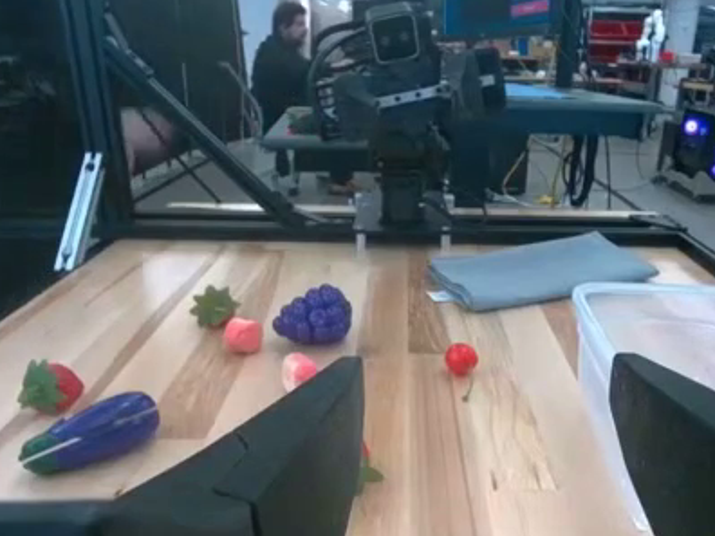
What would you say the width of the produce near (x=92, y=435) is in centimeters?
3.3 cm
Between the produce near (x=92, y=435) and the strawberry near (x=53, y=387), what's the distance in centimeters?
7.3 cm
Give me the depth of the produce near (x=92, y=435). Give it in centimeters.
34.3 cm
